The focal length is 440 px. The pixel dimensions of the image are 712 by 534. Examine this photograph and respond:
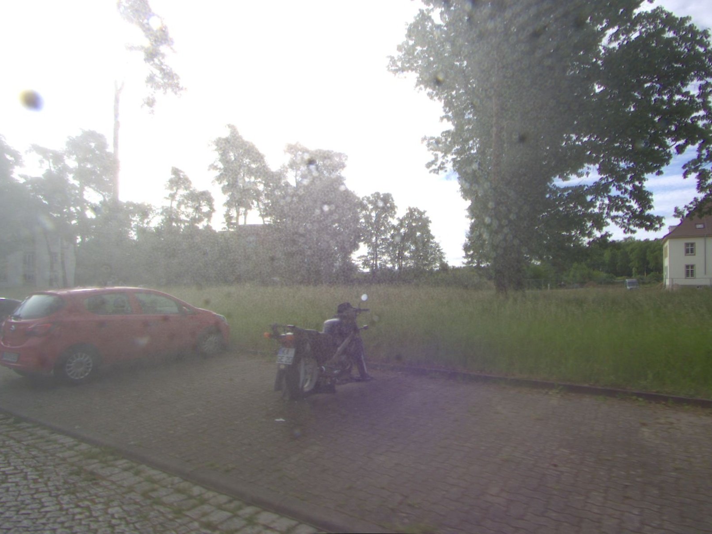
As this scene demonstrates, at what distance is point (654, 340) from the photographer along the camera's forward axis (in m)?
6.47

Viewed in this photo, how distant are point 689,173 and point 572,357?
159 ft

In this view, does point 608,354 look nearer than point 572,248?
Yes

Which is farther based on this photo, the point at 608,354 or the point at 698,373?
the point at 608,354

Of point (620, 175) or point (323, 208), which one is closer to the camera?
point (620, 175)

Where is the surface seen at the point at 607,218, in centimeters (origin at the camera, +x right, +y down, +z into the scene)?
(1550, -288, 2683)

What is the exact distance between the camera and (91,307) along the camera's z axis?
27.8ft

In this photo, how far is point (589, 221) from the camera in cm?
2931

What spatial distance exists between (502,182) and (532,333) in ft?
48.5

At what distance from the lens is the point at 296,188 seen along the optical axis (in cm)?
6198

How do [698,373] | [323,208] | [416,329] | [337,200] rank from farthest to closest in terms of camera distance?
[323,208] → [337,200] → [416,329] → [698,373]

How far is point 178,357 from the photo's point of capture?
9085 millimetres

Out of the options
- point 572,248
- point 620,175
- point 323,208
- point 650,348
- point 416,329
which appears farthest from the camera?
point 323,208

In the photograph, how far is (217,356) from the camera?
9124mm

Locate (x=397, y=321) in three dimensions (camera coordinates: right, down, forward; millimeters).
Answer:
(804, 1003, 8380)

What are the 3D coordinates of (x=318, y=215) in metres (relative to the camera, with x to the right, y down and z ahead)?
(-5.47, -7.21, 63.48)

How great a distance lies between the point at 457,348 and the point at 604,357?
2201 millimetres

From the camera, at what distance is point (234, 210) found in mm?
59300

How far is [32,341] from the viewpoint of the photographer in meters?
6.53

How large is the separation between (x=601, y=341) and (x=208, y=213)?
244 feet

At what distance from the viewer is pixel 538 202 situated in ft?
67.9

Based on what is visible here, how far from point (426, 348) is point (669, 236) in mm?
89013

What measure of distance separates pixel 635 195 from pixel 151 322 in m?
26.7
